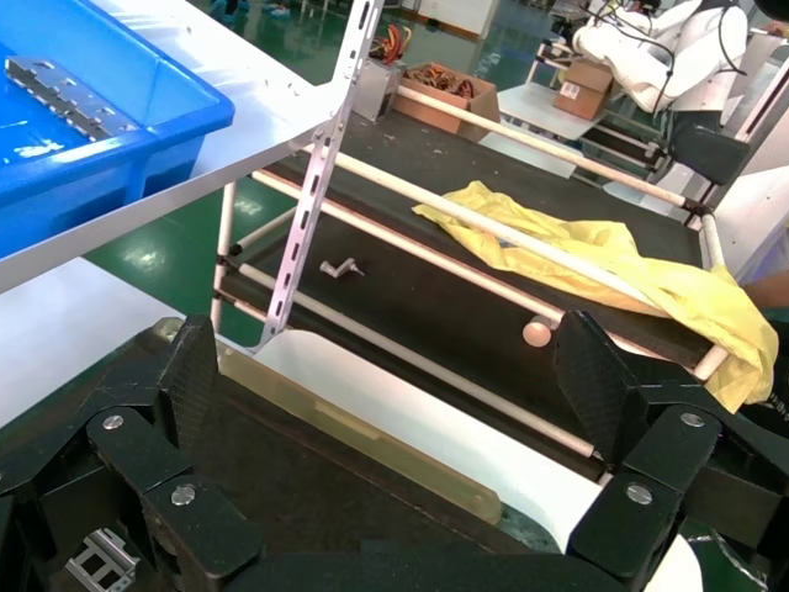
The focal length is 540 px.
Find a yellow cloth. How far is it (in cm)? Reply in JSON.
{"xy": [619, 259], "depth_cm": 100.8}
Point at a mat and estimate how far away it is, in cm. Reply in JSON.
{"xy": [323, 495], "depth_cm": 52.6}
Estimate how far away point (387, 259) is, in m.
1.652
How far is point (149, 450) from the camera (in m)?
0.097
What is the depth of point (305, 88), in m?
0.600
